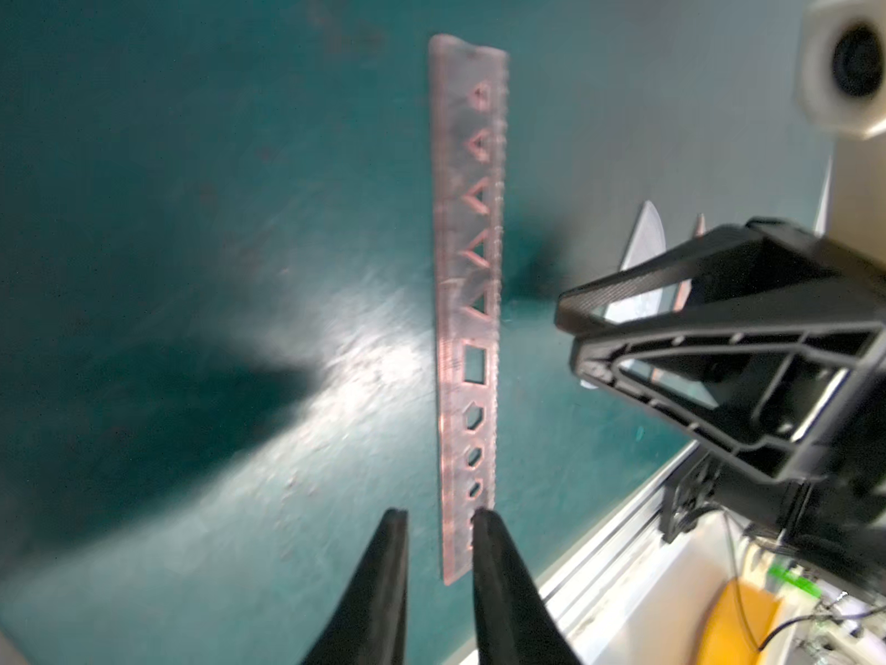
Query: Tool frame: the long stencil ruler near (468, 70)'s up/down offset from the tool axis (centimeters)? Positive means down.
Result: -10.3
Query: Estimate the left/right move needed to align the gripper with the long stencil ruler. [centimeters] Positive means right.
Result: 0.8
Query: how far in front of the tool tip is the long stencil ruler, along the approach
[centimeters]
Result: 8.3
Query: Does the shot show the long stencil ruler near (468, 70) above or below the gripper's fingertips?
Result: above
